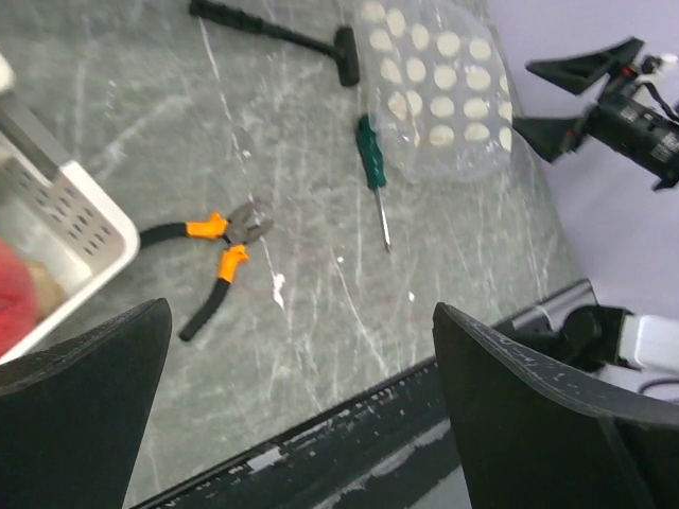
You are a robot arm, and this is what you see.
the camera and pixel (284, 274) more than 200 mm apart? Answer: Yep.
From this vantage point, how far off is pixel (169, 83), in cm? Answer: 40.2 cm.
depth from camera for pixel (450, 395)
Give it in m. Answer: 0.130 m.
